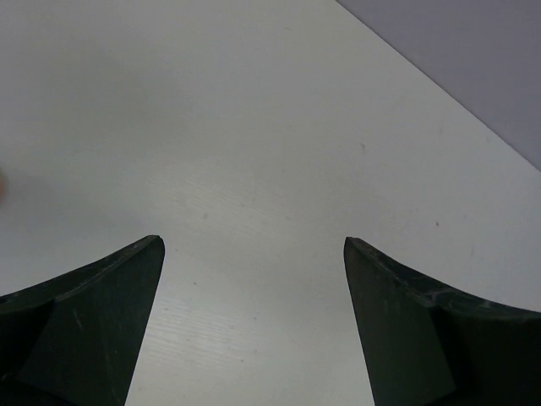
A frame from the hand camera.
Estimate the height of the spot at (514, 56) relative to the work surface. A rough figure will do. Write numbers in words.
Five inches.
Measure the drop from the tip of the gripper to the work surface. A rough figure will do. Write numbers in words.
Ten inches.
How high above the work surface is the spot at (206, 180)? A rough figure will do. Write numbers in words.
Zero inches.
